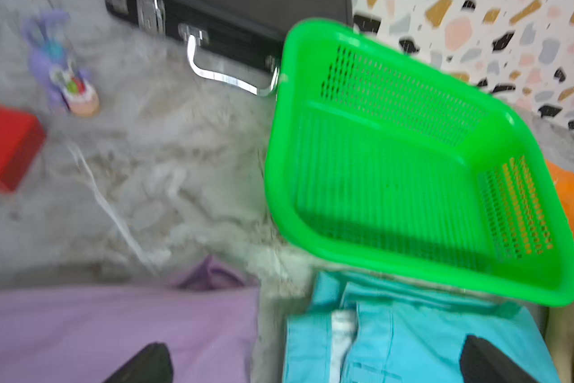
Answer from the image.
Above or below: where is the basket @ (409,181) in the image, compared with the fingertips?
above
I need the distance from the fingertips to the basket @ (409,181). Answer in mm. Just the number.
343
